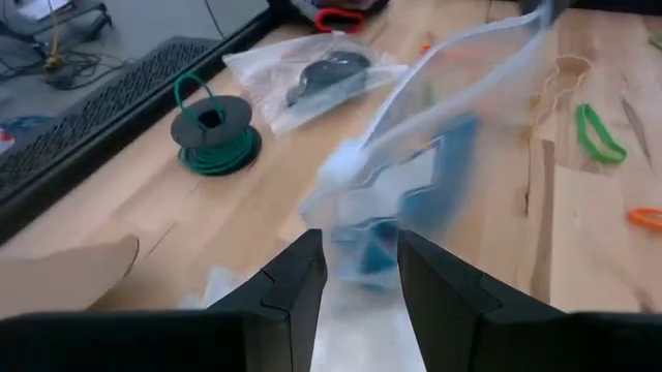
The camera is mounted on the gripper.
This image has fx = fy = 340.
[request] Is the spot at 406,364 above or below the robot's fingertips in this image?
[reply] The spot at 406,364 appears below the robot's fingertips in the image.
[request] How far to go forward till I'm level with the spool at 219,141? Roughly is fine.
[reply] Projected onto the approach axis, the distance from the fingertips to the spool at 219,141 comes to 16 cm.
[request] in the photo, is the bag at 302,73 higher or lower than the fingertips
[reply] In the photo, the bag at 302,73 appears higher than the fingertips.
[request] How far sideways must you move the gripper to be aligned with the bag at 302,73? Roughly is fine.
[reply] The off-center distance of the bag at 302,73 from the gripper centerline is 4 cm to the left.
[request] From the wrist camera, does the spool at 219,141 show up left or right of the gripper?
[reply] The spool at 219,141 is positioned to the gripper's left.
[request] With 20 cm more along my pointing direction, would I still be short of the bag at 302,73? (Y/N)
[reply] Y.
